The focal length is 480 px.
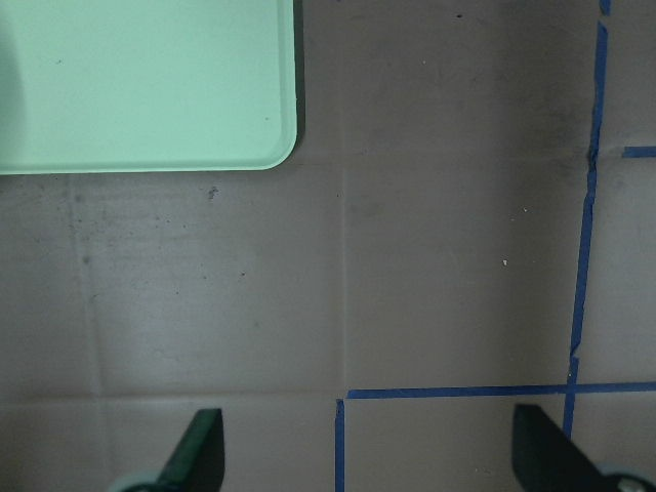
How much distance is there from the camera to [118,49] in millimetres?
408

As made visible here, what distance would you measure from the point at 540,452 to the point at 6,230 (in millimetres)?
479

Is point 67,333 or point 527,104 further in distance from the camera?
point 67,333

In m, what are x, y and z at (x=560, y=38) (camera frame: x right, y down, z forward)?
(0.202, -0.183, 0.414)

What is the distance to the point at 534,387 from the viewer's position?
1.578 ft

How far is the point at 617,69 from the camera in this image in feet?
1.375

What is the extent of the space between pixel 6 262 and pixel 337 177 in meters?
0.321

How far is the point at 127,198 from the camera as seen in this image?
1.430 feet

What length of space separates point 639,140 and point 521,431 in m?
0.400

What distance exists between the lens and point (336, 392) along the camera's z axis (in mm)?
478

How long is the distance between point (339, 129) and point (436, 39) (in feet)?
0.371

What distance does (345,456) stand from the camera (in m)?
0.493

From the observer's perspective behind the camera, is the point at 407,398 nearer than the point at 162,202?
No

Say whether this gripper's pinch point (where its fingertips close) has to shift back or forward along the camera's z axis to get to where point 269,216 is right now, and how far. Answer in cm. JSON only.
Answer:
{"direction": "forward", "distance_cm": 28.1}

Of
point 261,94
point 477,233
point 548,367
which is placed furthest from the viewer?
point 548,367

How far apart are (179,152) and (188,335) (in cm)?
17.5

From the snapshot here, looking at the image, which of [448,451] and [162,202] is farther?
[448,451]

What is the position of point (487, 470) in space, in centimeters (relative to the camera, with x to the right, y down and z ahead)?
(16.6, 23.5, 50.0)

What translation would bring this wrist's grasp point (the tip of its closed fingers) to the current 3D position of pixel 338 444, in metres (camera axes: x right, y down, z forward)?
(-0.002, 0.145, 0.330)

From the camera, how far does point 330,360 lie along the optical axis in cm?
47.1

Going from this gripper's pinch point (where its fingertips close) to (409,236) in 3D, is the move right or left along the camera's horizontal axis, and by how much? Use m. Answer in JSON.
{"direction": "right", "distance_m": 0.063}

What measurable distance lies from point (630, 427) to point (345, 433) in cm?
29.7

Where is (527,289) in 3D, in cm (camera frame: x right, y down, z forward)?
(19.1, 4.0, 46.0)

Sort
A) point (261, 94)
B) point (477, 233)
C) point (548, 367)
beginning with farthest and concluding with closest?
point (548, 367), point (477, 233), point (261, 94)

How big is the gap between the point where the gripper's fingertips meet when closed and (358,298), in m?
0.299

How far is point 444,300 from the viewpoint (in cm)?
46.1

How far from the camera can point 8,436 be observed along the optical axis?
0.481m
